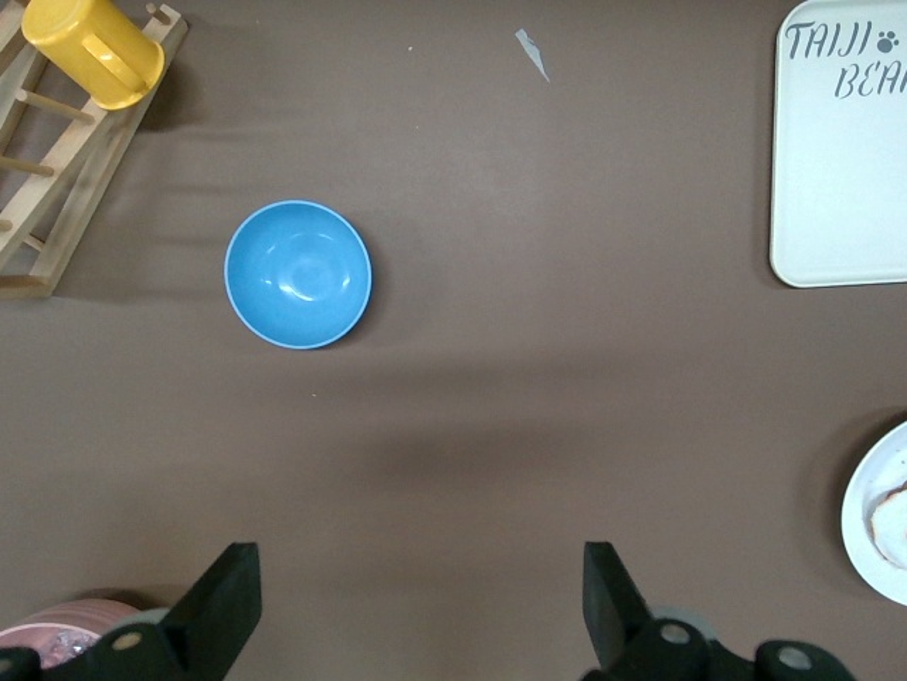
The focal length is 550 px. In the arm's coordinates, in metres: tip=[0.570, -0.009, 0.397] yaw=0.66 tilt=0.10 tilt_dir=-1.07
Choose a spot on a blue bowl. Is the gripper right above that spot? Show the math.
Blue bowl: at (298, 268)
Where the gripper would land: (454, 335)
Offset right in the image ≈ -0.149 m
Offset up in the image ≈ 0.071 m
Image right, in the arm's axes = (cos(yaw), sin(yaw)) = (cos(0.66), sin(0.66)) = (0.790, 0.613)
Image up, in the arm's axes = (-sin(yaw), cos(yaw)) = (-0.613, 0.790)
Move = offset right * image right + offset up * image up = -0.149 * (0.790, 0.613) + 0.071 * (-0.613, 0.790) = (-0.161, -0.035) m
New position = tip + move = (0.570, -0.009) + (-0.161, -0.035) = (0.409, -0.044) m
Distance to move = sqrt((-0.161)^2 + (-0.035)^2) = 0.165 m
Lined up (within 0.02 m)? 0.165 >= 0.02, so no
